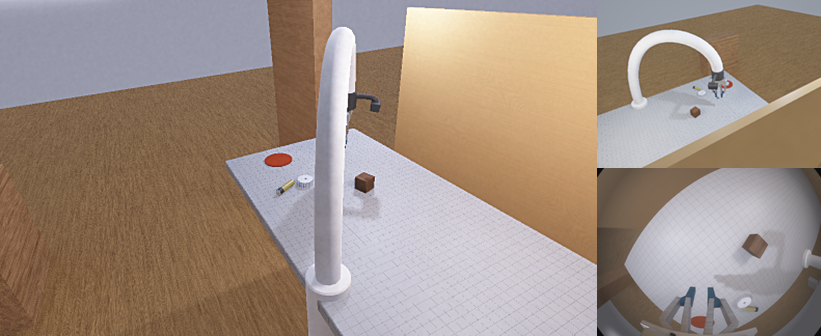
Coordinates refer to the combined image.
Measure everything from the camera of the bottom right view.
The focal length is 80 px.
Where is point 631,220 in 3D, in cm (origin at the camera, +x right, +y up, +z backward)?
(-44.2, 17.9, -30.9)

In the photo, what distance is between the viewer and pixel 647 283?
8.44 inches

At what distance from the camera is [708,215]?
0.18 meters

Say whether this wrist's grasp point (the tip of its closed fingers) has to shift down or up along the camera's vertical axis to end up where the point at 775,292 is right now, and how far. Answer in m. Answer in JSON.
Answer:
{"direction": "down", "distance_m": 0.091}

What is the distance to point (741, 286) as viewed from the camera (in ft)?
0.70

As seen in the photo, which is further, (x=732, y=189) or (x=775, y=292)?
(x=775, y=292)

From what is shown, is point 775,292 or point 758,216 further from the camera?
point 775,292

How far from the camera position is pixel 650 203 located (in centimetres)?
33.3

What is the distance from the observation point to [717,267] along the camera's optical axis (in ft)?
0.67

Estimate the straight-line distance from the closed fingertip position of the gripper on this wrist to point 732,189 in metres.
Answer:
0.24

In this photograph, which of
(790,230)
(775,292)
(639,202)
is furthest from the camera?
(639,202)

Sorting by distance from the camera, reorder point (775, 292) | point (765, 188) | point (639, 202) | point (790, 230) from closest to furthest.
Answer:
point (765, 188) < point (790, 230) < point (775, 292) < point (639, 202)

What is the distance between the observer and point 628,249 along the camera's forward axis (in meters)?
0.88

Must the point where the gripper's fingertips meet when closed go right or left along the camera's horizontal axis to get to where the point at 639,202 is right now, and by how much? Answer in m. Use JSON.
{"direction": "left", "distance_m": 0.337}

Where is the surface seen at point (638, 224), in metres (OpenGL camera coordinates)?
(-0.458, 0.178, -0.383)

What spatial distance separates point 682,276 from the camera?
20.8cm

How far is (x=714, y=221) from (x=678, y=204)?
103mm

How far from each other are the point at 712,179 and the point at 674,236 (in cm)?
18.6

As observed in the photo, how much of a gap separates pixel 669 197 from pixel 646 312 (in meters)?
2.10

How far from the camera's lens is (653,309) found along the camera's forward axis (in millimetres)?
1060

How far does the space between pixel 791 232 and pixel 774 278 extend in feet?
0.57

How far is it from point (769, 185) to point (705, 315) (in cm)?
50.1

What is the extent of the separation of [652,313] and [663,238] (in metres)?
1.86

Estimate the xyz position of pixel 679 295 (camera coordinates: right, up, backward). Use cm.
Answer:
(-9.0, -13.2, -21.9)

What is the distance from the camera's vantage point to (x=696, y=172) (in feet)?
1.15

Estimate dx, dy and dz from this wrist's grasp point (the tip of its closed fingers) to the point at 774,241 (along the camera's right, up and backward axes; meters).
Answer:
(0.209, 0.095, -0.062)
